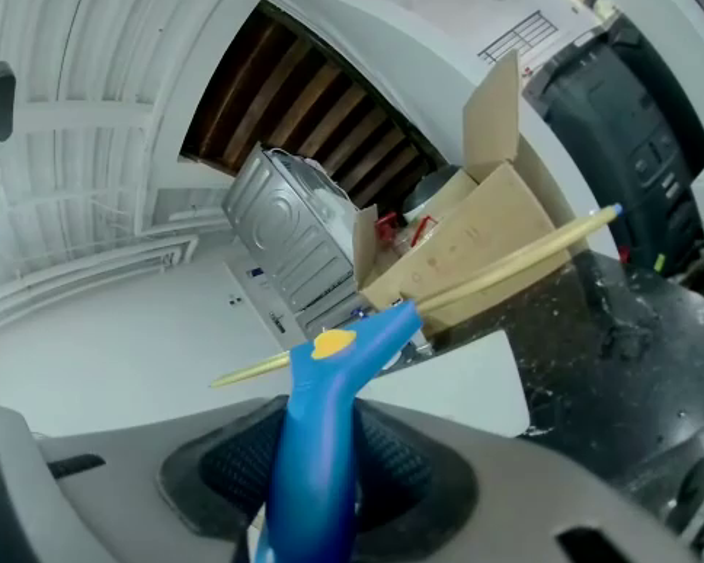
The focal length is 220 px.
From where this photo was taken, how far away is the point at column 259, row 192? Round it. about 103 cm
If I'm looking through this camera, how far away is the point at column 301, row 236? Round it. about 102 cm
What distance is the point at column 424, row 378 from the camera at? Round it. about 48 cm
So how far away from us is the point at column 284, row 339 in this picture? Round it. about 270 cm
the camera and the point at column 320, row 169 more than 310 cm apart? no
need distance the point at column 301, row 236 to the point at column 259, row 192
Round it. about 34 cm
